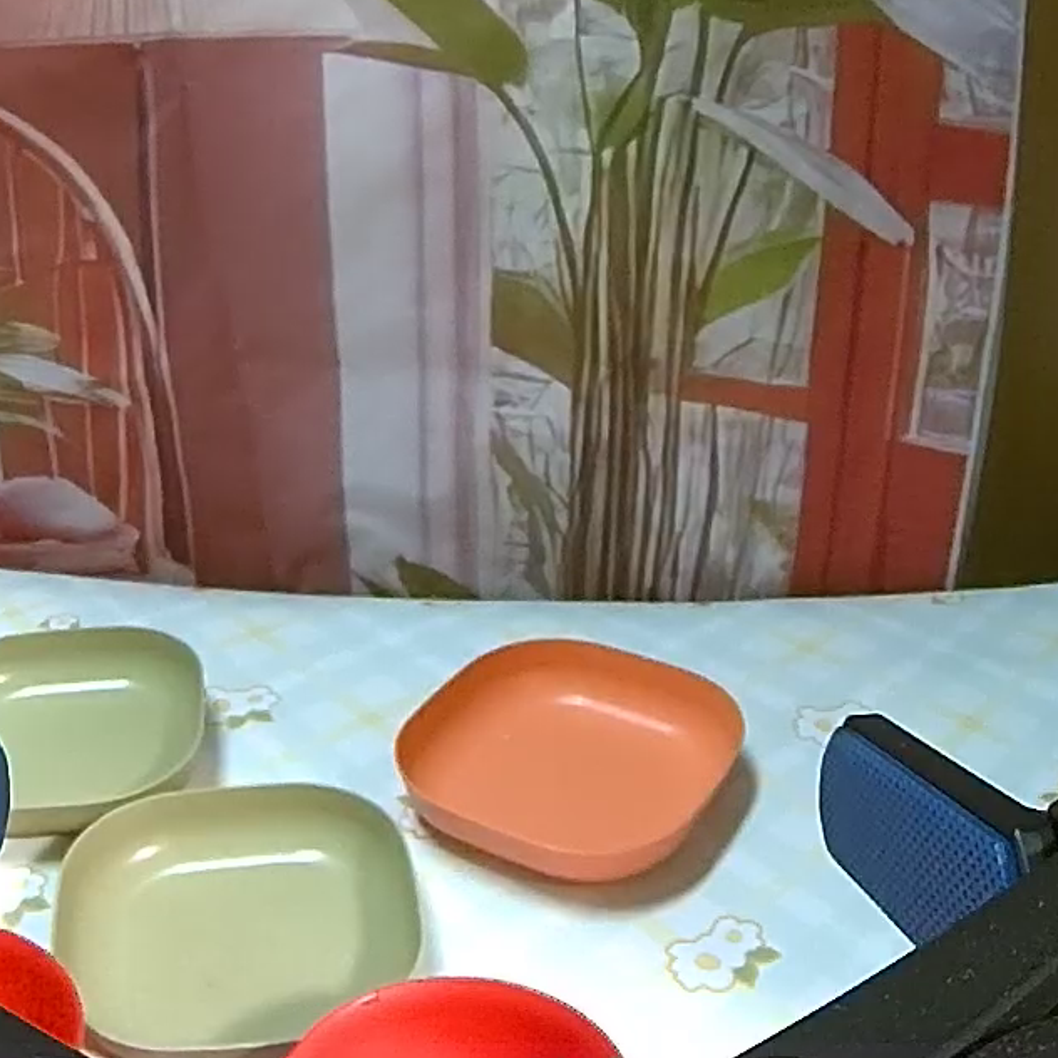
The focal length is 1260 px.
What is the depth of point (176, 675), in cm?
61.1
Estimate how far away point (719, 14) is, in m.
0.62
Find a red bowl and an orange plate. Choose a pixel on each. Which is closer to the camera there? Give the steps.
Red bowl: at (432, 1025), depth ~ 38.1 cm
Orange plate: at (571, 762), depth ~ 56.9 cm
Comparison: 38.1 < 56.9
Closer: red bowl
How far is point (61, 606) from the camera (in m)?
0.71
